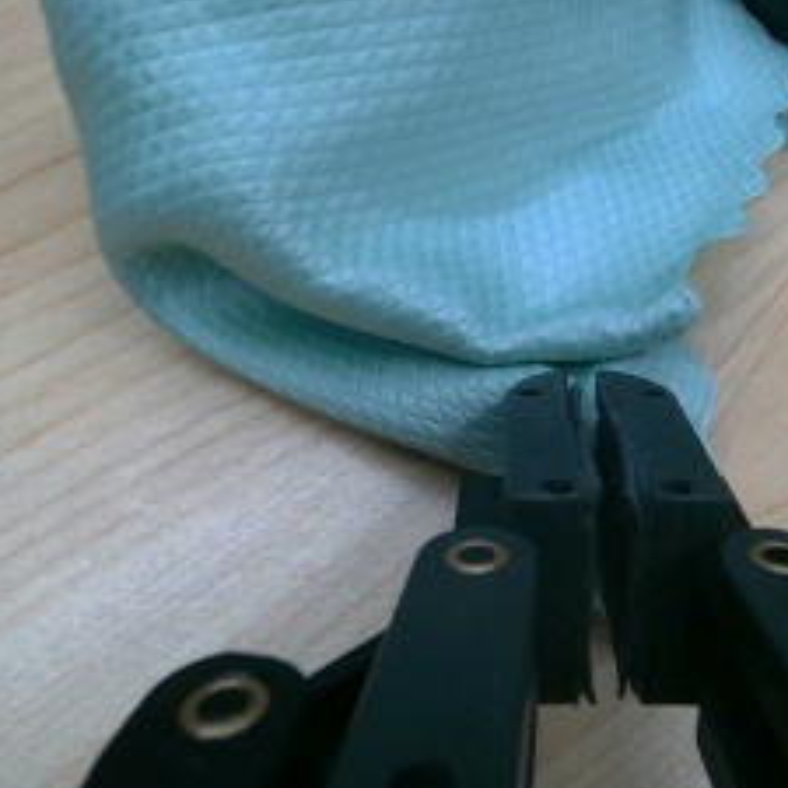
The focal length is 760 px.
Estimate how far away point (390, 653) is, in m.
0.057
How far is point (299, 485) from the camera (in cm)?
11.8
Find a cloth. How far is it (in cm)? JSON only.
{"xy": [422, 166], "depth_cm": 9.8}
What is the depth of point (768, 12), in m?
0.156
